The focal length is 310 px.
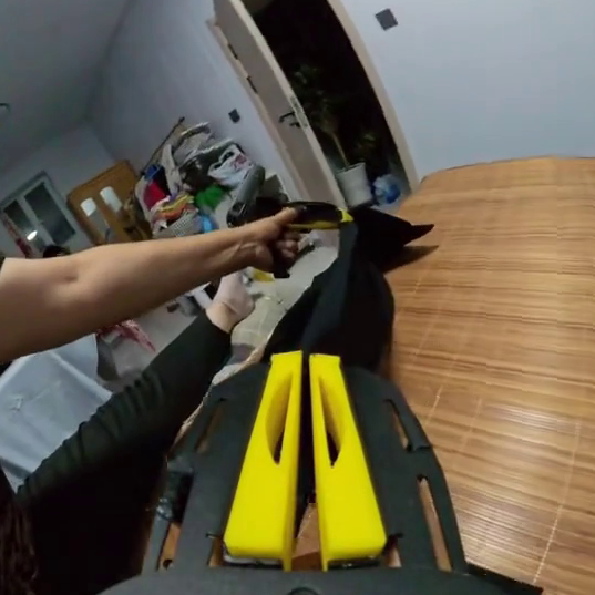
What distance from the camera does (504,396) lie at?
368mm

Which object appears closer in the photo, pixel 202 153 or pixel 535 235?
pixel 535 235

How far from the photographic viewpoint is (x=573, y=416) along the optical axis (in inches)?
11.34

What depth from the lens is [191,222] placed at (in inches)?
121.83

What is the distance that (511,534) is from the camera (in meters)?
0.218

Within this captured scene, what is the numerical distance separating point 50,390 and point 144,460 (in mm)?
955

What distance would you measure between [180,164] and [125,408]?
332.4cm

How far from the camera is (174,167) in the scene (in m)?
3.336

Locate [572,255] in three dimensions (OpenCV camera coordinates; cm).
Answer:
(60.7, -13.3, 53.8)

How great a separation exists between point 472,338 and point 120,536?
0.750 m

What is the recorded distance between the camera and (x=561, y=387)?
0.331 metres

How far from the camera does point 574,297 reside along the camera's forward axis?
0.445 m

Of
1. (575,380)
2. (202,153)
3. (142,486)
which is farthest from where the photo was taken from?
(202,153)

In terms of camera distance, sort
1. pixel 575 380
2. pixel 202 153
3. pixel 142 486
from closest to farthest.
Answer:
pixel 575 380 < pixel 142 486 < pixel 202 153

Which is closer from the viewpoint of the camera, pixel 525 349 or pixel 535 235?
pixel 525 349

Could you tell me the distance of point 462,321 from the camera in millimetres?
533

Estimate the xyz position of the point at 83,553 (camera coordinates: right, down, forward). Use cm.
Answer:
(-39.2, 41.5, 33.9)

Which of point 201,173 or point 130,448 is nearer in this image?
point 130,448

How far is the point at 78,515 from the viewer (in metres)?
0.379

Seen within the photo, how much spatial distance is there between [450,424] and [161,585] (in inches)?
17.00

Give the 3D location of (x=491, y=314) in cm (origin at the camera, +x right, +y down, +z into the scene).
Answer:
(36.1, 1.6, 51.5)

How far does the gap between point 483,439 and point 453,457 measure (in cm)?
4.8

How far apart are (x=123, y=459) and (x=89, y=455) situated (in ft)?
0.232
